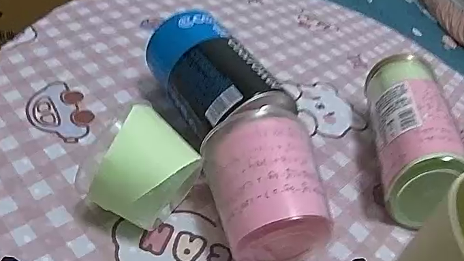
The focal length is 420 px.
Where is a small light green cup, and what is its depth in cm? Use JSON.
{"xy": [138, 169], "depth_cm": 20.0}
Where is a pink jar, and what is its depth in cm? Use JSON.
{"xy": [269, 187], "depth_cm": 19.8}
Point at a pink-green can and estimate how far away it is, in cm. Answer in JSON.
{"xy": [415, 131], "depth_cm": 24.3}
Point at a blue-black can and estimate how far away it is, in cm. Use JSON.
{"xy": [210, 76], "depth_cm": 25.2}
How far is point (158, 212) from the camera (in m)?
0.21
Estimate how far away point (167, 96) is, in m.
0.33
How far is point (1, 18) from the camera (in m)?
1.00
